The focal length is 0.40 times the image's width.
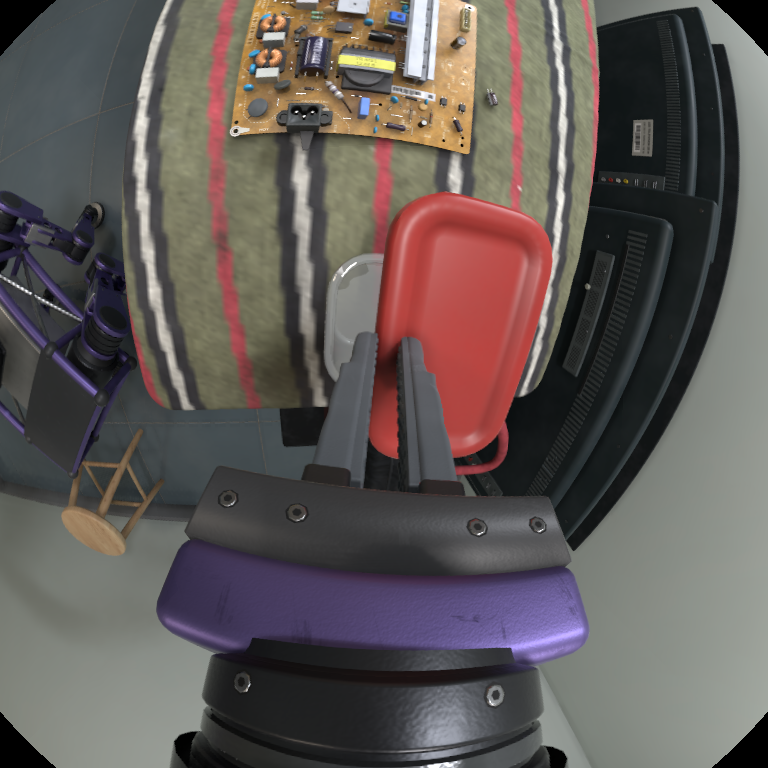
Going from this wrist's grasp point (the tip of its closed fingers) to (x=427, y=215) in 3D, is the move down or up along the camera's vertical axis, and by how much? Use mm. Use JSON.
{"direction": "up", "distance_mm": 61}

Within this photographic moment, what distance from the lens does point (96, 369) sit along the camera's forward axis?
0.403 meters

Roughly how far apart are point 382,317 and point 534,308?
9.1 cm

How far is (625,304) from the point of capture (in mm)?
298

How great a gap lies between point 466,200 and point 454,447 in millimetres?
158

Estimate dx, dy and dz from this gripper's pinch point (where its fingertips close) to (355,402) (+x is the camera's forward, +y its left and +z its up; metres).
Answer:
(-0.062, 0.012, -0.026)

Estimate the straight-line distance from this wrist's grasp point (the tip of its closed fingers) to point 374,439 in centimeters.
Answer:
6.2

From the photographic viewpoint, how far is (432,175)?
0.639 ft

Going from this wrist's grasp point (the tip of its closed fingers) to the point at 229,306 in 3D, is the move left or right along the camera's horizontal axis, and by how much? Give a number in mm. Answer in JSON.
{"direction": "left", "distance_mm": 120}

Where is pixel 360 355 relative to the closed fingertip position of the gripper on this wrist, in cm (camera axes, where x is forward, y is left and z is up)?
(-3.1, 1.3, -0.7)

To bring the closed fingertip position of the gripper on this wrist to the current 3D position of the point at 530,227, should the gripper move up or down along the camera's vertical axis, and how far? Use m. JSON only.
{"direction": "up", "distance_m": 0.065}

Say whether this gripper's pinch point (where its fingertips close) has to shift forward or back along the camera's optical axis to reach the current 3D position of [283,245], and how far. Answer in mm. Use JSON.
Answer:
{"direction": "forward", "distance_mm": 30}

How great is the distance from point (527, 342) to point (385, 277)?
3.79 inches

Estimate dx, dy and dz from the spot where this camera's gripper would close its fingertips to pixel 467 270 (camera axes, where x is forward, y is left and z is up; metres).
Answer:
(-0.017, -0.042, 0.041)

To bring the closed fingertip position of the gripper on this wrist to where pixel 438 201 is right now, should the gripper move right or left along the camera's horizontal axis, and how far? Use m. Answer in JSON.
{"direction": "right", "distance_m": 0.024}

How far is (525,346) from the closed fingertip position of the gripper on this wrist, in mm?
86

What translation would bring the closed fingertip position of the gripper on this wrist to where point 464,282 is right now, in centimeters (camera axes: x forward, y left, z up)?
(-1.4, -4.1, 3.5)

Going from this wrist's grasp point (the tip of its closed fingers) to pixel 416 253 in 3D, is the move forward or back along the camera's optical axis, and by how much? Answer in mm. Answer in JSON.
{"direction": "back", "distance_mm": 27}

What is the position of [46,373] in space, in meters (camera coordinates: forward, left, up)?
(0.320, 0.644, 0.020)

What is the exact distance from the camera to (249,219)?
180 millimetres
